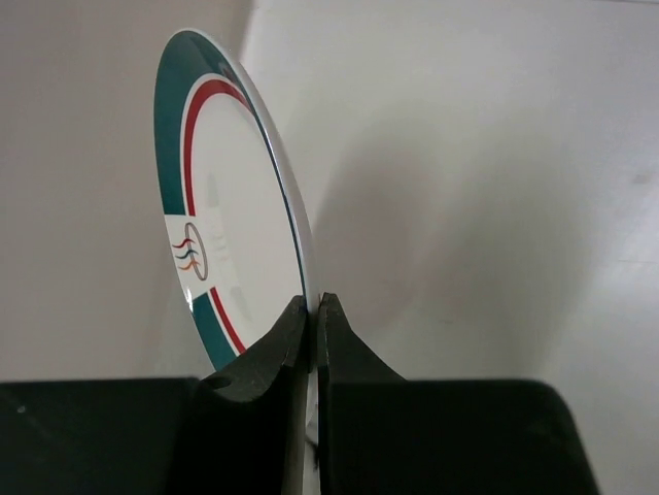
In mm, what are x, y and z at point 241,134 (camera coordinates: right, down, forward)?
(-44, -57, 199)

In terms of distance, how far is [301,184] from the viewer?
38.5 centimetres

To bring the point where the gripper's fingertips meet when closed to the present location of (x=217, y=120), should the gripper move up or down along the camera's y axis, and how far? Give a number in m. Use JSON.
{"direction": "up", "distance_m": 0.086}

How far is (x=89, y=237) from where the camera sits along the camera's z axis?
1.633 ft

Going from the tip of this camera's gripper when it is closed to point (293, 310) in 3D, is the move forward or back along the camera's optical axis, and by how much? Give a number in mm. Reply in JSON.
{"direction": "back", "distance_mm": 26}

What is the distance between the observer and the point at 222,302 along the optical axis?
0.873ft

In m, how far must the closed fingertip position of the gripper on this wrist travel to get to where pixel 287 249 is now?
0.06

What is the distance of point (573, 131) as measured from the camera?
0.639 ft

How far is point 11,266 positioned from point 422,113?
486 mm

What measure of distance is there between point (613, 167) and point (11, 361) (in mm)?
669

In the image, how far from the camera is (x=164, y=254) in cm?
56.7

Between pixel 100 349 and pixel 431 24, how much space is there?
23.43 inches

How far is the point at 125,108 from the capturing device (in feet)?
1.46

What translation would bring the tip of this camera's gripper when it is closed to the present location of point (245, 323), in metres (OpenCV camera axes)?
(-0.048, 0.026, 0.102)

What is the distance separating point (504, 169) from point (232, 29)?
1.252 ft

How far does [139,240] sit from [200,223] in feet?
1.05

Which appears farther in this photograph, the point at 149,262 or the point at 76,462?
the point at 149,262

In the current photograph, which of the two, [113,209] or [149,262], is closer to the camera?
[113,209]

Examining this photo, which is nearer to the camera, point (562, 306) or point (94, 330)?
point (562, 306)

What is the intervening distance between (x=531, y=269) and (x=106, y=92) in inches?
17.45

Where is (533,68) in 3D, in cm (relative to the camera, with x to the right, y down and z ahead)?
(10.6, -9.5, 21.1)

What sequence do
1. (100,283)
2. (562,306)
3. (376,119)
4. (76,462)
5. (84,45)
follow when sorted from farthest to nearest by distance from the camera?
1. (100,283)
2. (84,45)
3. (376,119)
4. (562,306)
5. (76,462)

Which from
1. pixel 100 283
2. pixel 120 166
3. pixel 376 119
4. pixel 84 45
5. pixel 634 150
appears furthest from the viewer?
pixel 100 283

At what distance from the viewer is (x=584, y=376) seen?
0.19 m

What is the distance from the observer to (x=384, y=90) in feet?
0.98

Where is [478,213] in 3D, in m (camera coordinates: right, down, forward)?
(0.085, -0.021, 0.235)

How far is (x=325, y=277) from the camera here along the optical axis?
349 mm
